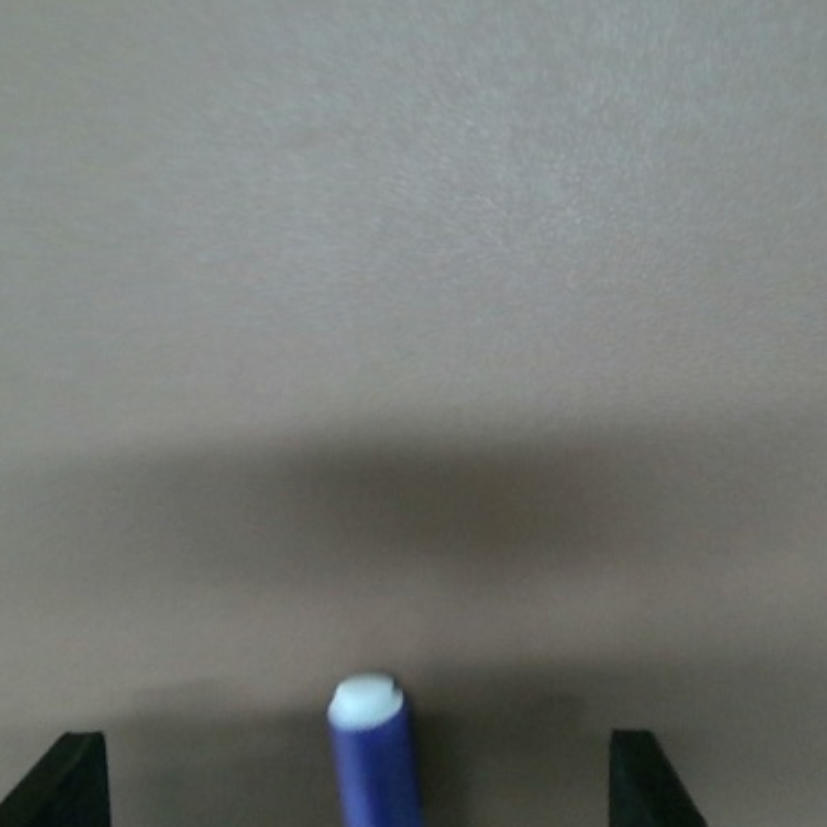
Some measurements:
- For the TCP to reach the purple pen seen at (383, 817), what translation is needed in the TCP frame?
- 0.005 m to the right, 0.012 m down, 0.003 m back
